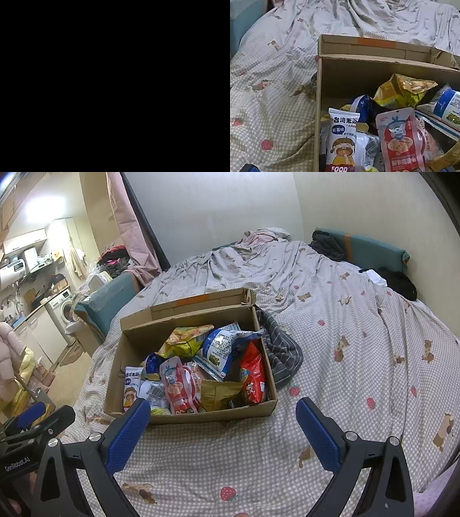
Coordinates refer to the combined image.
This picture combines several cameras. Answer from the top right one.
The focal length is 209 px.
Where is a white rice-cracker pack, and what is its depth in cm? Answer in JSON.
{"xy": [344, 141], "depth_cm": 26.9}
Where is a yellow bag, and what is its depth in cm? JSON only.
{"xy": [403, 90], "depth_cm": 31.4}
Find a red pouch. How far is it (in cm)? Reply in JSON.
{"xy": [403, 143], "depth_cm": 29.0}
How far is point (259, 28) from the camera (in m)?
0.584
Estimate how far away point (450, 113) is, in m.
0.287
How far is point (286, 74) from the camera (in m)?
0.493
